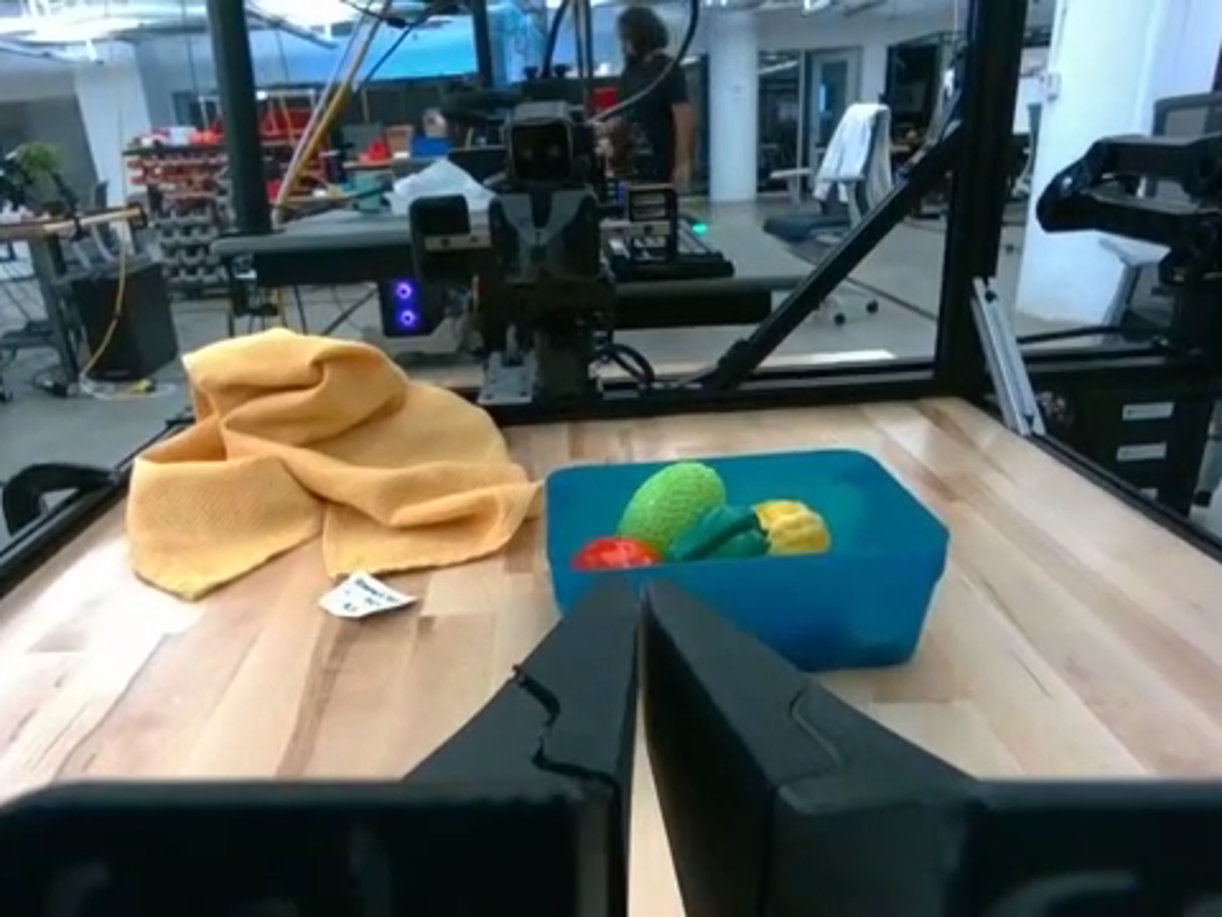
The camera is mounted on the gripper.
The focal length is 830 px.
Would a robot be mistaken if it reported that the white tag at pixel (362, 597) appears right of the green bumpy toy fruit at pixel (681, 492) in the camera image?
yes
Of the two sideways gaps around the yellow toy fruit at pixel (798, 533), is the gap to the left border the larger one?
yes
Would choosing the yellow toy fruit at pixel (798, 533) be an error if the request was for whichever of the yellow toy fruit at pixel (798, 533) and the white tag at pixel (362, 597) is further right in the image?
no
